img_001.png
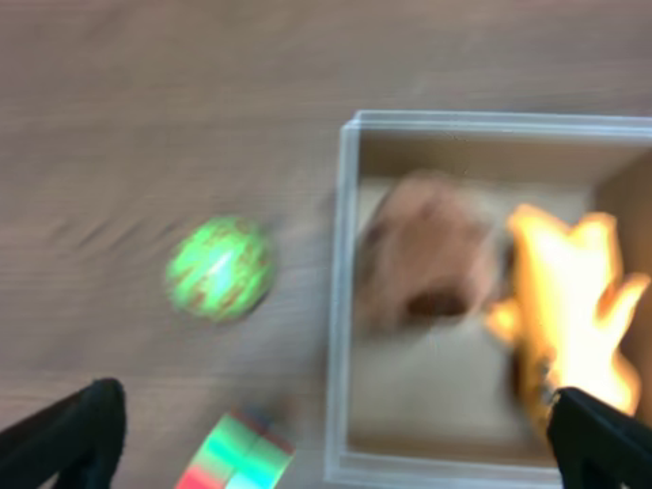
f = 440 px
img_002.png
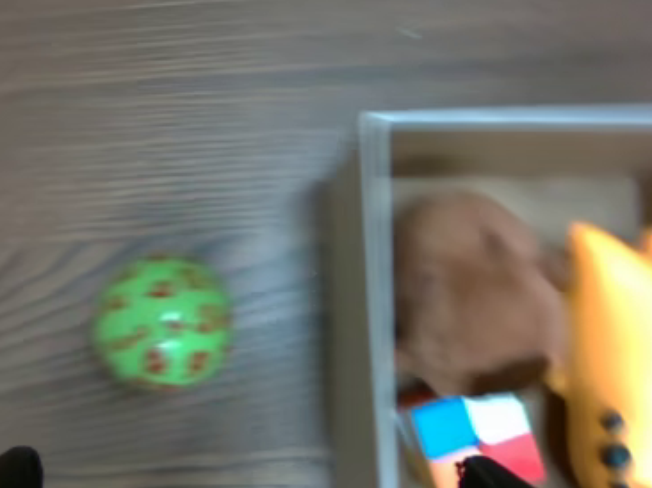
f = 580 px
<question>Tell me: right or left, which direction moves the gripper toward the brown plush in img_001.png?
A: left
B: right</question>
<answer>B</answer>
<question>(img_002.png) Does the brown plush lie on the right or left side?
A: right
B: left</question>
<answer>A</answer>
